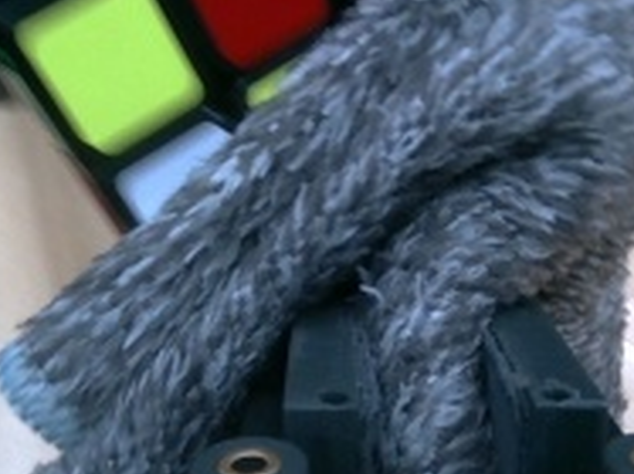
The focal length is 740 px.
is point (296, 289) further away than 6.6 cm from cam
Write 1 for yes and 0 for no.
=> 1
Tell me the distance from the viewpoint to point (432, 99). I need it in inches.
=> 3.5 in
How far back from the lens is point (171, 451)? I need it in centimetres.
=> 8.1 cm
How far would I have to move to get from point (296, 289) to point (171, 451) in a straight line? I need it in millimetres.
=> 23 mm
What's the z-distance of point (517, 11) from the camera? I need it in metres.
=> 0.092 m
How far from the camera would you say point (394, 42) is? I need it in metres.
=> 0.091 m
